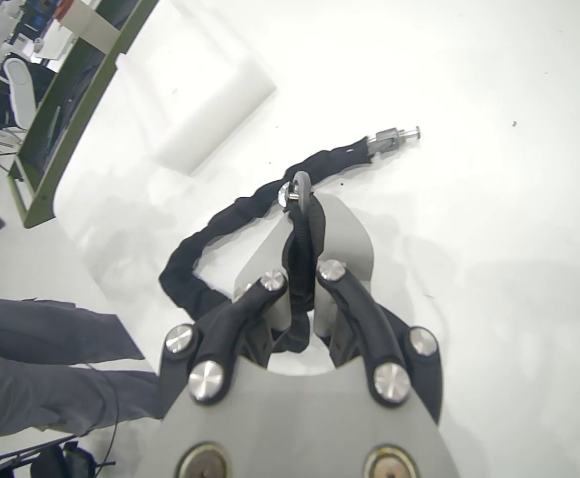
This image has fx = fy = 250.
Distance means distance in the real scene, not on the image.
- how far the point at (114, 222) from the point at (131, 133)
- 14.9 cm
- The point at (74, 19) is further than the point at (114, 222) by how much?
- 14.9 cm
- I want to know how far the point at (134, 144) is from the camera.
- 38.3 cm
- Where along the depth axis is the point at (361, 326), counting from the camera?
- 6.9 cm
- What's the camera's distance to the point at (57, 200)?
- 48.4 cm
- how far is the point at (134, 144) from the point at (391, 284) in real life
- 42.2 cm
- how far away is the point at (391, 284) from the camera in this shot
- 18.8 cm
